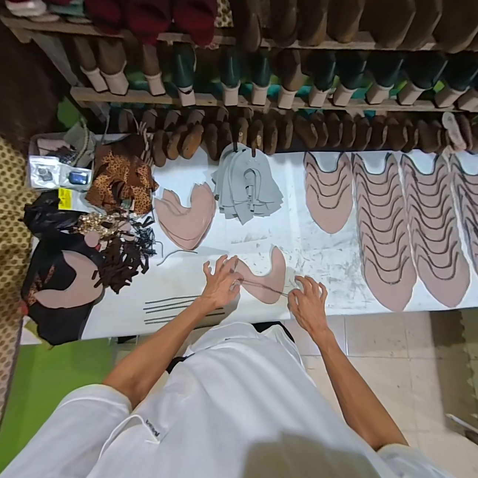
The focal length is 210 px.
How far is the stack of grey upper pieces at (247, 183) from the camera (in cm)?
69.9
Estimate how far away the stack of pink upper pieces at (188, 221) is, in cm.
70.1
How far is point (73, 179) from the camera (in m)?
0.668
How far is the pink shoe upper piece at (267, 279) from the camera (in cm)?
67.9
